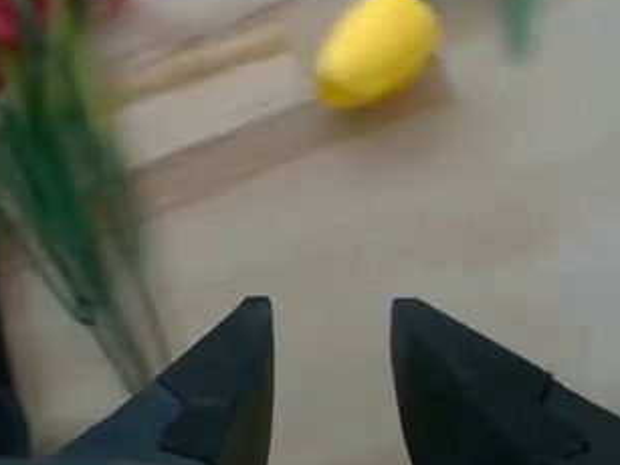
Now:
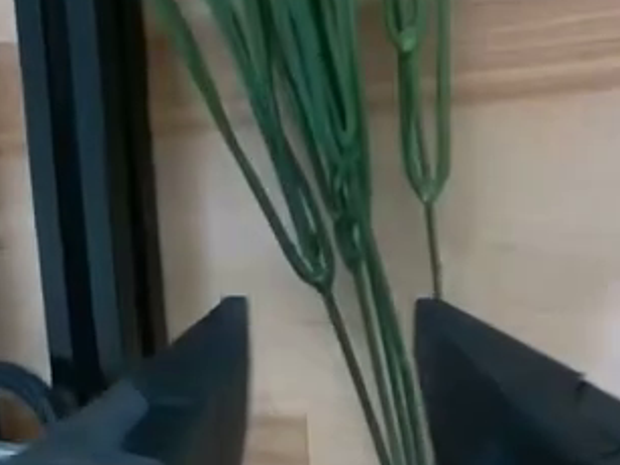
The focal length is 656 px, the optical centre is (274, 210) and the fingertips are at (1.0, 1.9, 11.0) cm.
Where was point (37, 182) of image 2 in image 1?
out of view
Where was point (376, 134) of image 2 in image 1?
[105, 249]
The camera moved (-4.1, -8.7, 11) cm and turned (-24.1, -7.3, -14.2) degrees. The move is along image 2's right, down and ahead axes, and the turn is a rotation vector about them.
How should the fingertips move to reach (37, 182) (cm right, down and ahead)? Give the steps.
Same point in image 1: out of view, so can't triangulate
Depth by eye ≈ 13.5 cm
Right of the camera = (x - centre x) * depth / focal length = (37 - 274) * 13.5 / 656 = -4.9 cm
Down from the camera = (y - centre y) * depth / focal length = (182 - 210) * 13.5 / 656 = -0.6 cm
Offset = (right, down, depth) - fingertips = (-4.9, -0.6, 13.5) - (1.0, 1.9, 11.0) = (-5.9, -2.5, 2.5) cm
If I closed now, would that point be between the fingertips? no
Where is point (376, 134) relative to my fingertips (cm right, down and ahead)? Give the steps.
Same point in image 1: (105, 249)
Lens distortion: small
With the camera's turn undone = (105, 249) rotated by (24.1, 7.3, 14.2) degrees = (214, -69)
Parallax in y = -69 - 134 = -203 px
Pixels from centre = -69 - 210 = -279 px
Depth = (focal length * move down - pixels from centre * move ahead) / parallax = (656 * (-8.7) - (-279) * 11) / (-203) = (-5707.2 - (-3069)) / (-203) = -2638.2 / (-203) = 13.0 cm
Right of the camera = (x - centre x) * depth / focal length = (376 - 274) * 13.0 / 656 = 2.0 cm
Down from the camera = (y - centre y) * depth / focal length = (134 - 210) * 13.0 / 656 = -1.5 cm
Offset = (right, down, depth) - fingertips = (2.0, -1.5, 13.0) - (1.0, 1.9, 11.0) = (1.0, -3.4, 2.0) cm
If I closed now, would that point be between the fingertips? no
